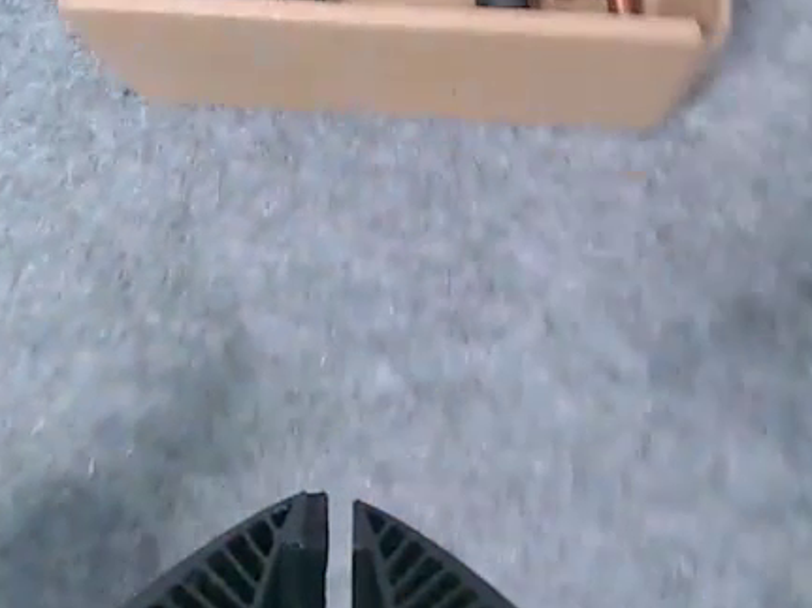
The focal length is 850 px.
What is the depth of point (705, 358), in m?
0.29
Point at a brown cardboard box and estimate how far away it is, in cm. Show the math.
Location: (402, 44)
Edges: (74, 29), (728, 29)
Span in pixels = 728 - 74 = 654 px
Real span: about 19.0 cm
Distance = focal length * real span / span in pixels = 850 * 19.0 / 654 = 24.7 cm
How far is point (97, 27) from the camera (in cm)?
25.9
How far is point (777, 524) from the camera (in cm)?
28.0
